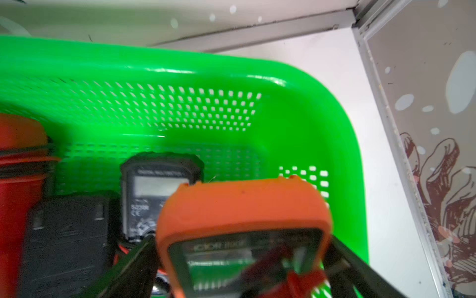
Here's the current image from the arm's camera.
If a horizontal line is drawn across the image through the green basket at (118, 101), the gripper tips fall below it.
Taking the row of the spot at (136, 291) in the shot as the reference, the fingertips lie above it.
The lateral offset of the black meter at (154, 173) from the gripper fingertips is 6.8 centimeters left.
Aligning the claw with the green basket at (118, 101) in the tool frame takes 10.1 centimeters left and 5.8 centimeters up.
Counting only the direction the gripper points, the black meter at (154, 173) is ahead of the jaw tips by 4.7 centimeters.
